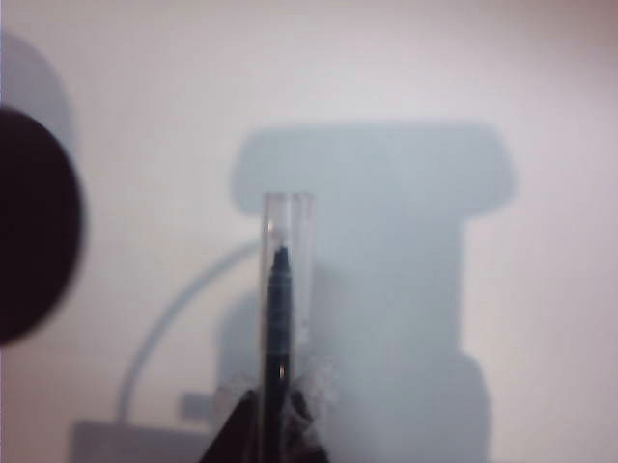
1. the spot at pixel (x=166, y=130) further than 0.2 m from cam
no
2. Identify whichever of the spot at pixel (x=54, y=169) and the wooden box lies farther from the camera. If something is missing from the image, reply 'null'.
null
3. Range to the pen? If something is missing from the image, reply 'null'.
approximately 0.104 m
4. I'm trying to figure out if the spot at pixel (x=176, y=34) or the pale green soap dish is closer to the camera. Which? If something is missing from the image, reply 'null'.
null
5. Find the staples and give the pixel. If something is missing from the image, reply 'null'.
null
